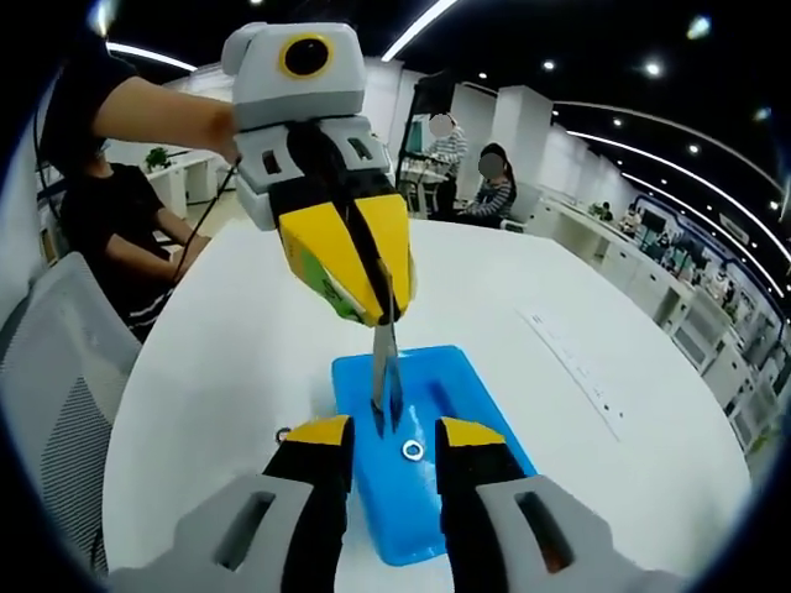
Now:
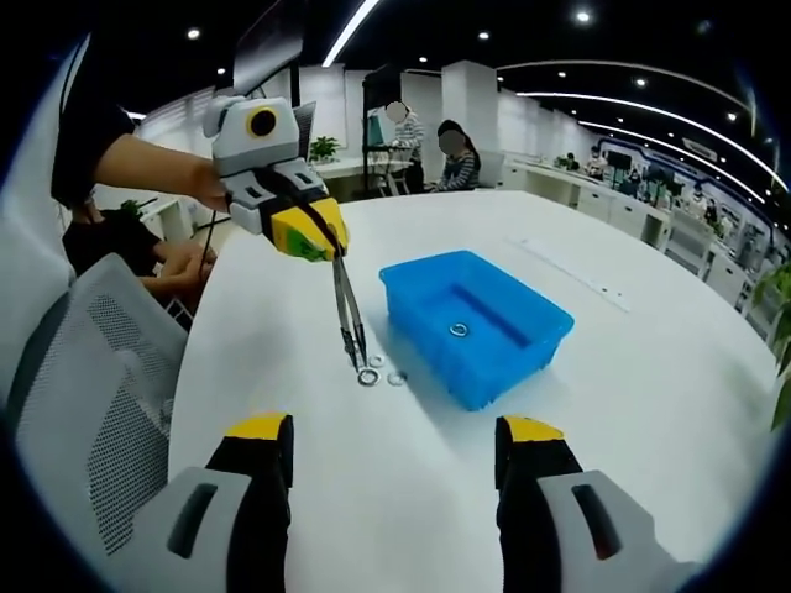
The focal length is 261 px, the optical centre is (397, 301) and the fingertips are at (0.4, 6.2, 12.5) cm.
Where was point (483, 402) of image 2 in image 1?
[405, 558]
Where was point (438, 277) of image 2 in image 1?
[417, 370]
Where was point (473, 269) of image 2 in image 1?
[456, 371]
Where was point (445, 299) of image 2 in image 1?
[416, 400]
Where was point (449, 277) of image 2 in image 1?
[429, 372]
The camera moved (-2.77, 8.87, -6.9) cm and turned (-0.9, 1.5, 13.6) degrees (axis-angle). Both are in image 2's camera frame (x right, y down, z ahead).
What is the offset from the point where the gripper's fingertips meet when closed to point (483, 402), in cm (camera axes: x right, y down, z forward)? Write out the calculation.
Match in image 1: (405, 558)
Lens distortion: too large to triangulate
Depth ≈ 17.9 cm
Right of the camera ≈ 6.5 cm
Down from the camera ≈ 7.6 cm
From the fingertips = (right, down, depth) - fingertips = (6.5, 7.6, 17.9) - (0.4, 6.2, 12.5) = (6.1, 1.4, 5.4) cm
Is that point where the fingertips would close? no
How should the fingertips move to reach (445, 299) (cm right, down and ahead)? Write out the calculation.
Match in image 1: (416, 400)
Lens distortion: small
With the camera's turn undone = (416, 400) rotated by (0.9, -1.5, -13.6) degrees = (431, 389)
Parallax in y = 389 - 299 = 90 px
Pixels from centre = 389 - 301 = 88 px
Depth = (focal length * move down - pixels from centre * move ahead) / parallax = (261 * 8.87 - 88 * (-6.9)) / 90 = (2315.07 - (-607.2)) / 90 = 2922.27 / 90 = 32.5 cm
Right of the camera = (x - centre x) * depth / focal length = (445 - 397) * 32.5 / 261 = 6.0 cm
Down from the camera = (y - centre y) * depth / focal length = (299 - 301) * 32.5 / 261 = -0.2 cm
From the fingertips = (right, down, depth) - fingertips = (6.0, -0.2, 32.5) - (0.4, 6.2, 12.5) = (5.6, -6.4, 20.0) cm
Is that point where the fingertips would close? no
